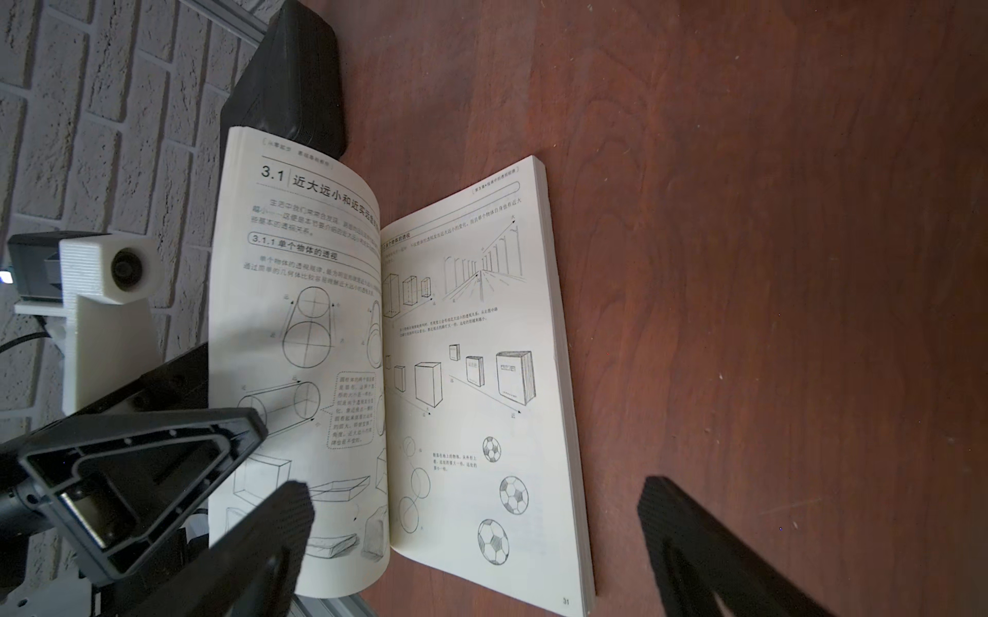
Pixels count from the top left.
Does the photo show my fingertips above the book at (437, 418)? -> No.
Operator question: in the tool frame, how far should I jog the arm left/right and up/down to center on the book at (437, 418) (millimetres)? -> It's 34 millimetres to the left and 108 millimetres down.
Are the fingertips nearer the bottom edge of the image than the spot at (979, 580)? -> No.
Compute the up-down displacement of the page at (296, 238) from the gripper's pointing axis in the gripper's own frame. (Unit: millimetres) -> Nudge it 24 millimetres up.
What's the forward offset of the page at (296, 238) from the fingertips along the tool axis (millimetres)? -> Roughly 150 millimetres ahead of the tips.
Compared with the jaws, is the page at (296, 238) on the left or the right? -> Pretty sure it's left.
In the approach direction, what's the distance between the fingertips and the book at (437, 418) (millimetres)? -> The book at (437, 418) is 141 millimetres ahead.
